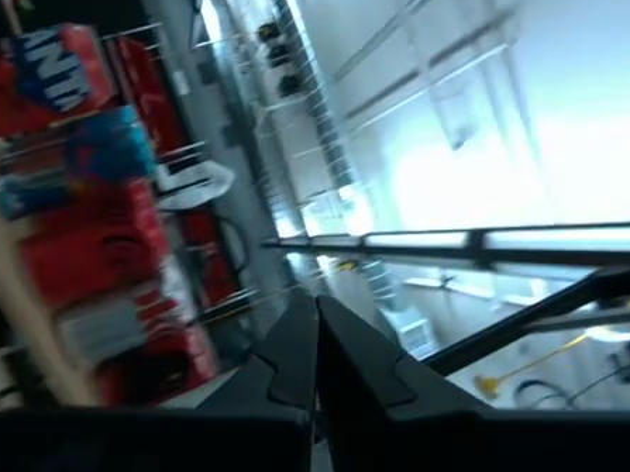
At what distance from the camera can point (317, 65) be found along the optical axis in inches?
114.60

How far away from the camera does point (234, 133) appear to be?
3.591 meters

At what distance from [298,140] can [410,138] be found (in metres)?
1.113

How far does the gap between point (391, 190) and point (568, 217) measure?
1104mm

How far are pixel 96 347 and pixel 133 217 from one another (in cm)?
13.1

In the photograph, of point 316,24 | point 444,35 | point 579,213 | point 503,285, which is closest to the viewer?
point 579,213

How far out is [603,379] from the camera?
1.931m

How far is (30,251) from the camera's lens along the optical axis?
0.364m

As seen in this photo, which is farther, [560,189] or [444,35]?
[444,35]

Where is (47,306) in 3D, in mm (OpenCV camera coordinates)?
(-237, 62, 382)

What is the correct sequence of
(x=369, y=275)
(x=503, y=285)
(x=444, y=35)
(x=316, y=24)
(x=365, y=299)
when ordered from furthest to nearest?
(x=365, y=299), (x=369, y=275), (x=316, y=24), (x=503, y=285), (x=444, y=35)

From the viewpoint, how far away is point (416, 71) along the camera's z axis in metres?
2.198

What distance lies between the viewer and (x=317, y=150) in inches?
125.46

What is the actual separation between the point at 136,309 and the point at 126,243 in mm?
65

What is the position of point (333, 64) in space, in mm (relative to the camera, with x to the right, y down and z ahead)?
(104, -1041, 2788)

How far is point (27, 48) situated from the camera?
0.999 ft

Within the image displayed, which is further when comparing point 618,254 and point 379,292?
point 379,292

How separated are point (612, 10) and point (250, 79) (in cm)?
251.7

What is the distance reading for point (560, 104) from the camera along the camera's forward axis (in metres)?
1.645

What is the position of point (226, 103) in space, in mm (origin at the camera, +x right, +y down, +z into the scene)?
(-709, -1048, 3571)

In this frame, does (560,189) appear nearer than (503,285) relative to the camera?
Yes

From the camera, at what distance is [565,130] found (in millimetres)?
1653

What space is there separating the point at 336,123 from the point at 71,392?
2704 mm
